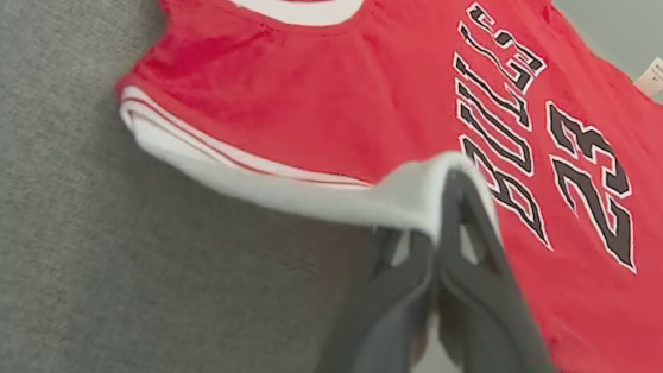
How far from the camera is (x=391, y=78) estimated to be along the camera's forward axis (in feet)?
0.849

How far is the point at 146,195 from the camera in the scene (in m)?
0.179

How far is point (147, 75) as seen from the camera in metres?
0.187

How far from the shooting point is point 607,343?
0.276m

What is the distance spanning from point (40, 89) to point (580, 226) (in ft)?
0.857

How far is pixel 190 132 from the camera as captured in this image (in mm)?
185

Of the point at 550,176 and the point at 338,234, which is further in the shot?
the point at 550,176

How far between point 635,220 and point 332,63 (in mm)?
237

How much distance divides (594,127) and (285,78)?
244 mm

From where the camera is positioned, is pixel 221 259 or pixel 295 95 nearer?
pixel 221 259

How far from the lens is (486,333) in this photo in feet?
0.243

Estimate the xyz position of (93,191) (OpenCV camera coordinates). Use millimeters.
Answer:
(-66, 1, 171)

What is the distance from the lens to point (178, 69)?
195 millimetres

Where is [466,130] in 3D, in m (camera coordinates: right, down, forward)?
(0.068, -0.028, 0.279)

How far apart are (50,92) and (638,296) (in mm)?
306

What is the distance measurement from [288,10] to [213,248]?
4.10 inches

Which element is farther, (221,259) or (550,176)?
(550,176)

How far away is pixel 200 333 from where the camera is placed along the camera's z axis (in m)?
0.175

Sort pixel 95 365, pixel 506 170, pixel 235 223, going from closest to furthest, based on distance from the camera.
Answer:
pixel 95 365, pixel 235 223, pixel 506 170

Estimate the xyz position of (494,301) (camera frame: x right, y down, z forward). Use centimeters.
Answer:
(2.3, 1.6, 7.8)

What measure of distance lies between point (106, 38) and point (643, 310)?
0.300 metres

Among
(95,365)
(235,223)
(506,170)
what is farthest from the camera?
(506,170)

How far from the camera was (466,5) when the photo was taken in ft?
1.113
